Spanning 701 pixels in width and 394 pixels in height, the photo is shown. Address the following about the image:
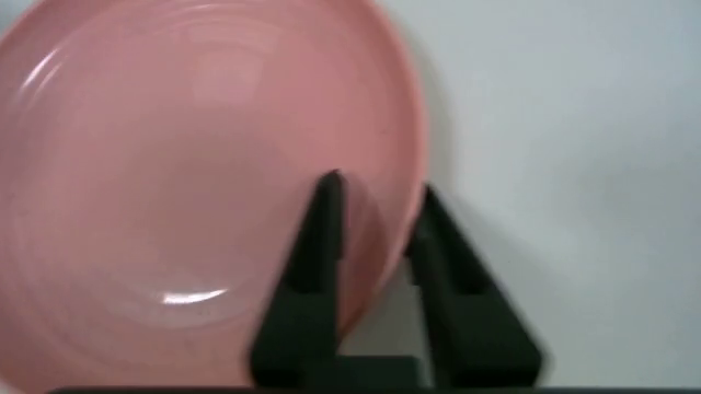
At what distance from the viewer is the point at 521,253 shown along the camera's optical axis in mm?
113

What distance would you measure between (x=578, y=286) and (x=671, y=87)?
3.01 inches

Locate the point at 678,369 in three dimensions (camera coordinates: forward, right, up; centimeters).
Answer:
(10.0, 9.5, -4.9)

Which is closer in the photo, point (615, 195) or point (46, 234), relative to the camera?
point (615, 195)

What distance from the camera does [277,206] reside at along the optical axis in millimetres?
143

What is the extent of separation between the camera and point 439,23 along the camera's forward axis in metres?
0.14

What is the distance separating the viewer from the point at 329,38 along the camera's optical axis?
139 millimetres

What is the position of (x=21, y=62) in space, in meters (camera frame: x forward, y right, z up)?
(0.151, -0.139, 0.058)

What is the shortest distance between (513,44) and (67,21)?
185 mm

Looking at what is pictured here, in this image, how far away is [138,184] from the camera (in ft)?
0.50

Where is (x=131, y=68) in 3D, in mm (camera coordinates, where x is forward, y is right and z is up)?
(155, -94, 57)

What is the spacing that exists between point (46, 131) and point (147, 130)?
43 mm

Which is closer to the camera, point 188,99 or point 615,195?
point 615,195

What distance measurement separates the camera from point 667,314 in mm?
104

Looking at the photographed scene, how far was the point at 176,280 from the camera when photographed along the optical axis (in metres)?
0.14

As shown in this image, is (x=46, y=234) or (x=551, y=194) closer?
(x=551, y=194)

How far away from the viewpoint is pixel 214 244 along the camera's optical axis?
0.478 feet

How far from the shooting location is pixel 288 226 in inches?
5.53

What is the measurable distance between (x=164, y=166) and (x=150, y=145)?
0.01m

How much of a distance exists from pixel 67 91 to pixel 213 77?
6.5cm

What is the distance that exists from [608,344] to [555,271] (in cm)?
2.4
